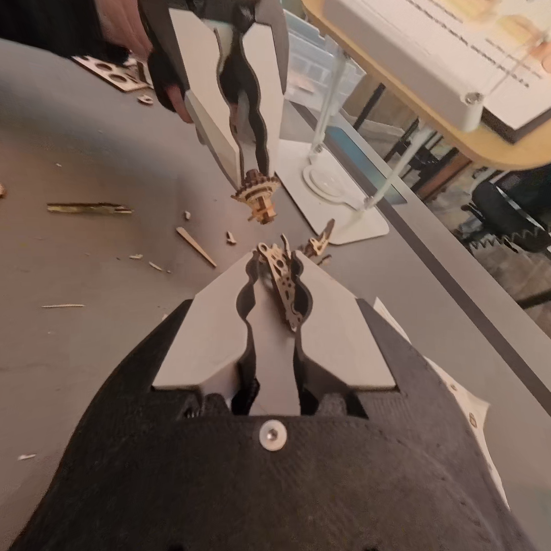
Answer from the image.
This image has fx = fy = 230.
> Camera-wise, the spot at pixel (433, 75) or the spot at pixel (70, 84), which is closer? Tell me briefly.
Should be the spot at pixel (433, 75).
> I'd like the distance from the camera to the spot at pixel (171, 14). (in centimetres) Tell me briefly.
I'd say 13.2 centimeters.
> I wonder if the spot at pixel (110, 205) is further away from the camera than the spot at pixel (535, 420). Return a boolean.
false
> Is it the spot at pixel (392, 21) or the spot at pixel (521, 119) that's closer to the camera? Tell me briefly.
The spot at pixel (521, 119).
